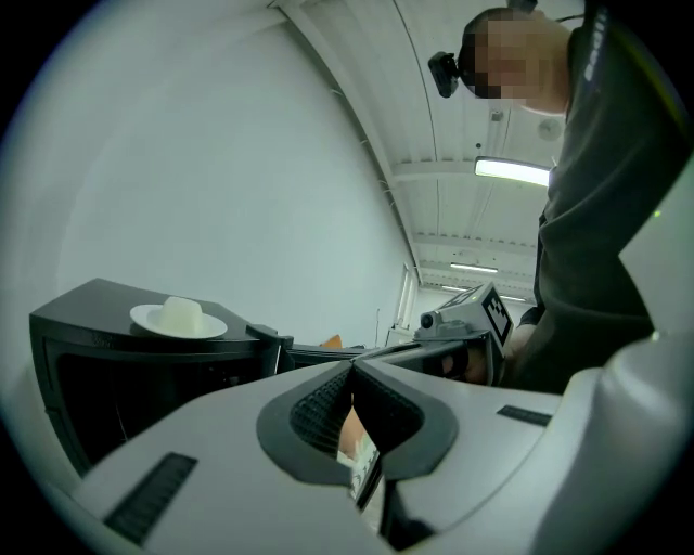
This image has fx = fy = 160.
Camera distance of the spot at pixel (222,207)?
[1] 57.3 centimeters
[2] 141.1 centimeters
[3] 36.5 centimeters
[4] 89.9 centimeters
1
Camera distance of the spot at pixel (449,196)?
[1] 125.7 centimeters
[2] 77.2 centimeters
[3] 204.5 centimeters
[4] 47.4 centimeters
3
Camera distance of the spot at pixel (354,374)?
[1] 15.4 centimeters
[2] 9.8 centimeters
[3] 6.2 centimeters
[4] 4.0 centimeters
2
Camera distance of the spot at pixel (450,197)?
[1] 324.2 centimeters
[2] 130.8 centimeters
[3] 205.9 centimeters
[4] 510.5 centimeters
3
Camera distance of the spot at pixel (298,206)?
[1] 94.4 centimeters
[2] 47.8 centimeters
1
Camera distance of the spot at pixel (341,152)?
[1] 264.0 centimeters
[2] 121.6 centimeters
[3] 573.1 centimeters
2
